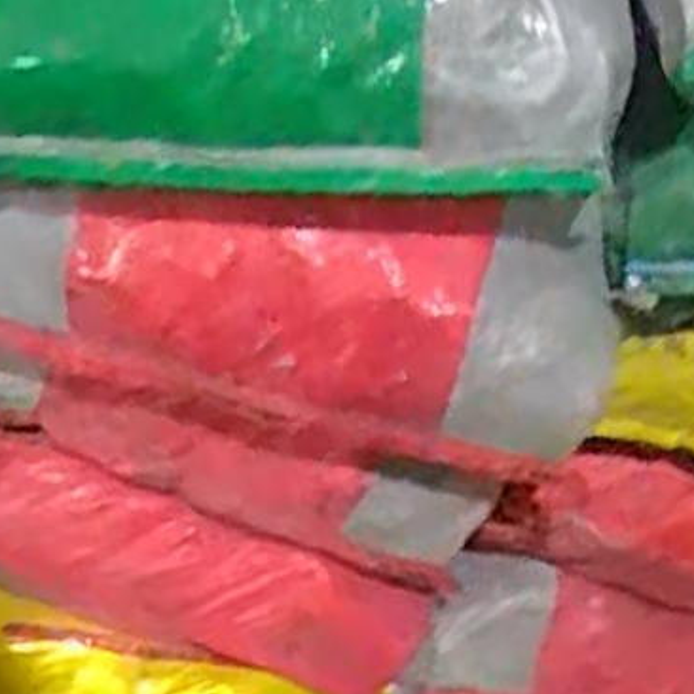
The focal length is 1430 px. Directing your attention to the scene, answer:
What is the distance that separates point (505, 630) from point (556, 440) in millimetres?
259

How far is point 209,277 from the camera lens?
690 millimetres

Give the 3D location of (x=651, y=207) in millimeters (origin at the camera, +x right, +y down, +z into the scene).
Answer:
(142, -64, 684)

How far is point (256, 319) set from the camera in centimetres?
70.5

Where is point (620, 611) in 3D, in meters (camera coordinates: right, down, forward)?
(0.180, 0.174, 0.930)

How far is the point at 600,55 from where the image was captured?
0.587 metres

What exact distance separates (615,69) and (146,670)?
0.520m

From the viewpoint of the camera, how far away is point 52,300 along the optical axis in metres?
0.746

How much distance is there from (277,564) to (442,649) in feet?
0.506

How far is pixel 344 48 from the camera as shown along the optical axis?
1.951ft

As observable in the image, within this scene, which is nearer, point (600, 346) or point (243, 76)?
point (243, 76)

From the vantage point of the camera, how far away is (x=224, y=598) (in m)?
0.890

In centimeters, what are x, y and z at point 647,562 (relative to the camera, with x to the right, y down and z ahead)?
(18.8, 13.5, 89.2)

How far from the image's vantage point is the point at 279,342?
71.0cm

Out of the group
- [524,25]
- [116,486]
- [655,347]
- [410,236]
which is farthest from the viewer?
[116,486]

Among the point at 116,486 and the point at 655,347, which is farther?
the point at 116,486

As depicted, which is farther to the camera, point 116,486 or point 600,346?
point 116,486

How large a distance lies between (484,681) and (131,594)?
25.0 centimetres

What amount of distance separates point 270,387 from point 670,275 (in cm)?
19.9

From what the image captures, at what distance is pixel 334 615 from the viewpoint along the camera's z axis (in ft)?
2.899

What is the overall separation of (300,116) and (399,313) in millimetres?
115

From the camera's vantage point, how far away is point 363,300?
0.685 m

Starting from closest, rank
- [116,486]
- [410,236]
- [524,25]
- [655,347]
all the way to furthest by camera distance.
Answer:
1. [524,25]
2. [410,236]
3. [655,347]
4. [116,486]
